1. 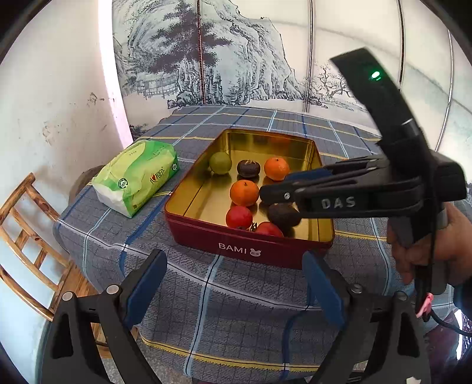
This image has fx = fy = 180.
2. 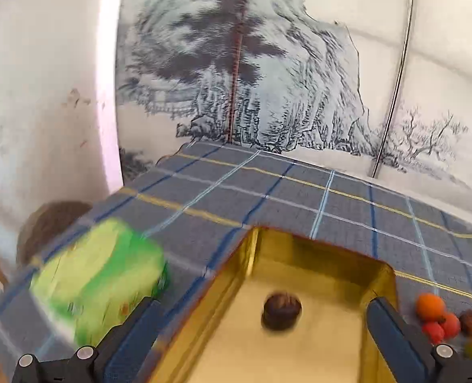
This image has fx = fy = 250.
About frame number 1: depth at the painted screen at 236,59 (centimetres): 63
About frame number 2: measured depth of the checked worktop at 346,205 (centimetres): 46
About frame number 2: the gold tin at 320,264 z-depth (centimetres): 28
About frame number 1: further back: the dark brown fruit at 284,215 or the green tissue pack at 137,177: green tissue pack
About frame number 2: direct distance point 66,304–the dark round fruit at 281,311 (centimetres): 21
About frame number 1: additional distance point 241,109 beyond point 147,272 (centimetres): 55
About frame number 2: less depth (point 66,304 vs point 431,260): point 66,304
